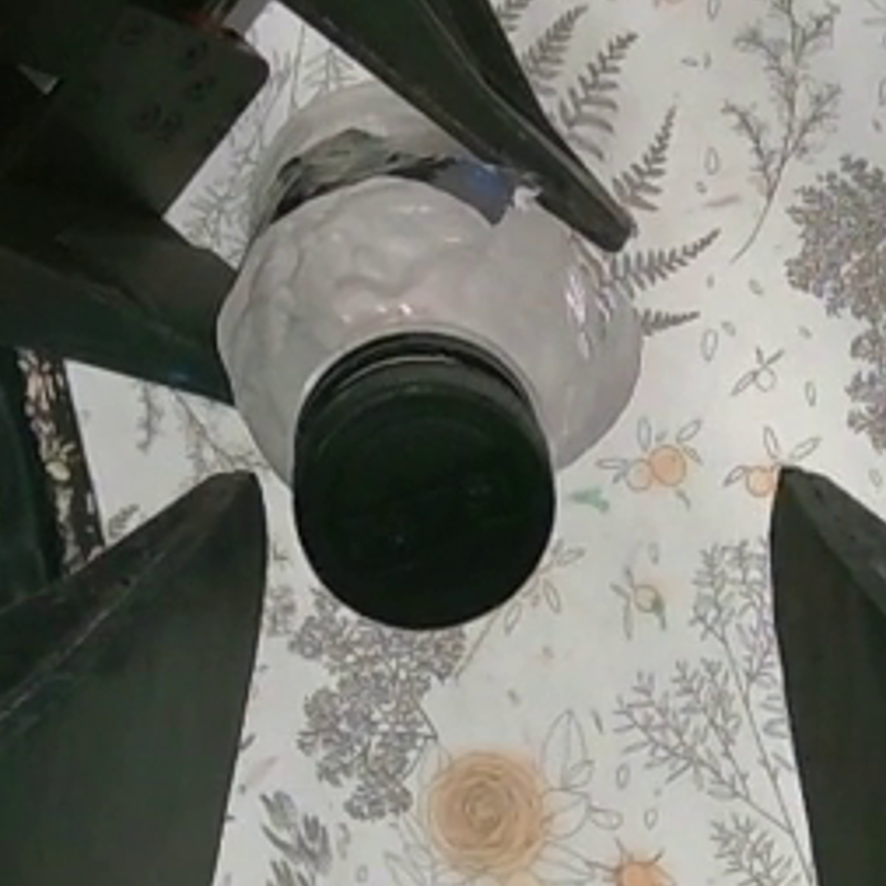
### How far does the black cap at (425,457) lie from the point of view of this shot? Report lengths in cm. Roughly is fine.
15 cm.

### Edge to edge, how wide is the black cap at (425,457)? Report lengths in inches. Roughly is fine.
1 in.

